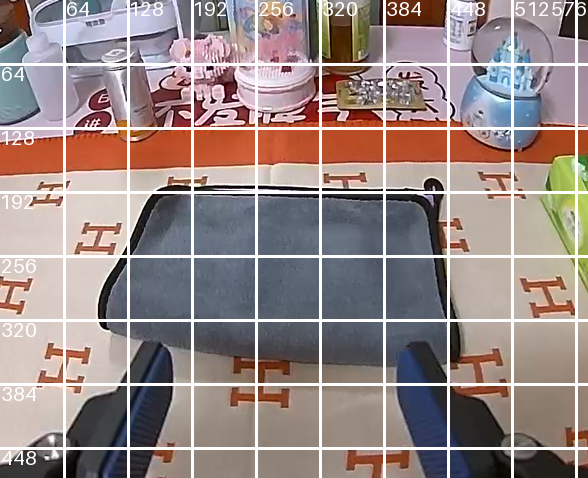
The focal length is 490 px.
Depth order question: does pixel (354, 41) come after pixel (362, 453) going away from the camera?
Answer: Yes.
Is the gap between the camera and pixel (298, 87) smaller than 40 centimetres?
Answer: No.
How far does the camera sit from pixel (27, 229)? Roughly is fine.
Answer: Approximately 49 centimetres.
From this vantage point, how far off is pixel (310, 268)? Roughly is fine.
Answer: Approximately 43 centimetres.
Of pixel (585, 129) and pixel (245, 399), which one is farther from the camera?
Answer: Pixel (585, 129).
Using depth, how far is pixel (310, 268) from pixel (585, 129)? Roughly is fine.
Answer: Approximately 44 centimetres.
